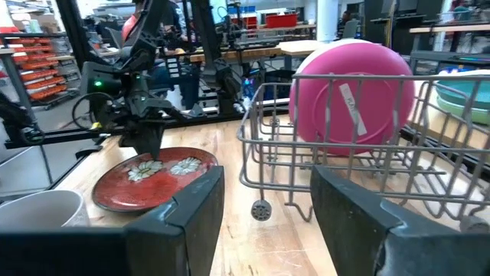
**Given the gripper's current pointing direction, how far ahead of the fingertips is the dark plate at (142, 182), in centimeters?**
About 28.4cm

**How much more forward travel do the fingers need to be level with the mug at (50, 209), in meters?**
About 0.138m

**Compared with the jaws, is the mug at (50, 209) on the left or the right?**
Left

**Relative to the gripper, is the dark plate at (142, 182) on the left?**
Yes

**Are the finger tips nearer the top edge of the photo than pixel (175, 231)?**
Yes

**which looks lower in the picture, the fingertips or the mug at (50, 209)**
The mug at (50, 209)

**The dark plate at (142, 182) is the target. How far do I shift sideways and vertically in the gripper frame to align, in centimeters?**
Left 18.9cm and down 17.1cm

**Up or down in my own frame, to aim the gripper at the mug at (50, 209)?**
Down

